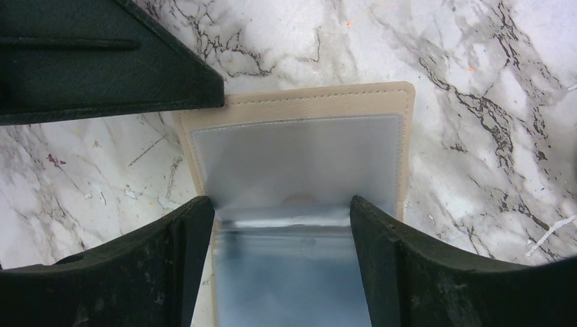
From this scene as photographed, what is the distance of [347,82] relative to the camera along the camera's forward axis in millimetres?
153

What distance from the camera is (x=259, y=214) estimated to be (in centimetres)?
16.1

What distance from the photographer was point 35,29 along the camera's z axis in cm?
9.2

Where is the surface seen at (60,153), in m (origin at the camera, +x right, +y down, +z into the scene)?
(-0.148, -0.007, 0.189)

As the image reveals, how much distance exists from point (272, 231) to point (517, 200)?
121 mm

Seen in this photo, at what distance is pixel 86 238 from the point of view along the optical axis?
0.186 metres

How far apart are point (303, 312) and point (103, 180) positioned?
144 millimetres

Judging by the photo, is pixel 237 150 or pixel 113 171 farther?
pixel 113 171

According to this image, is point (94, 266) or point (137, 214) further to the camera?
point (137, 214)

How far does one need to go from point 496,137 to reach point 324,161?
0.083 m

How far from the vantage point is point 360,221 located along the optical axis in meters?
0.125

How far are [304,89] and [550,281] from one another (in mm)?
131

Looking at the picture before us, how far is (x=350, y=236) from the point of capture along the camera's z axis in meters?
0.153

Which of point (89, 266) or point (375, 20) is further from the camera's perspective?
point (375, 20)

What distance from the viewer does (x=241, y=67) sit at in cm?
16.4

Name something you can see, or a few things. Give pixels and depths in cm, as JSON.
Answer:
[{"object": "whitish-blue card", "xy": [282, 273], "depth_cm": 15.9}]

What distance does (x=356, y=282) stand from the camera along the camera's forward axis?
15.2 centimetres

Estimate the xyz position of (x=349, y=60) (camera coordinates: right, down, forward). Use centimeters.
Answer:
(3.1, -5.4, 15.3)
